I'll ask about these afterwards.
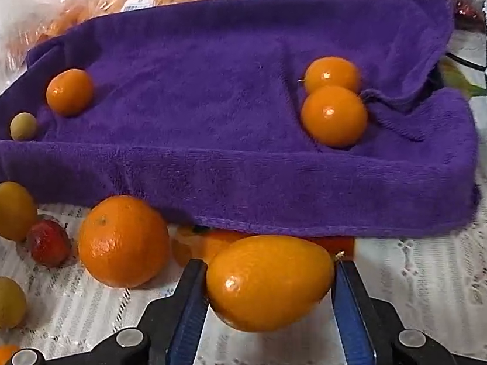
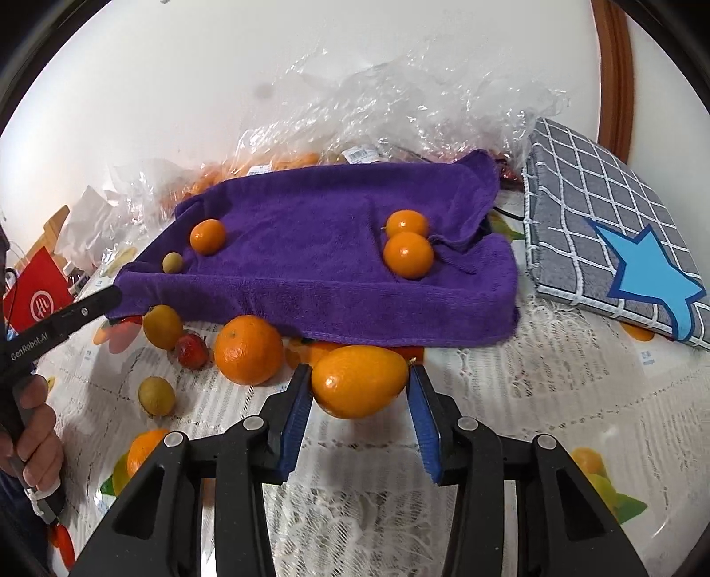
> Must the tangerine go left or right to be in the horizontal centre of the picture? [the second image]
right
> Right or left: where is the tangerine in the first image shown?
left
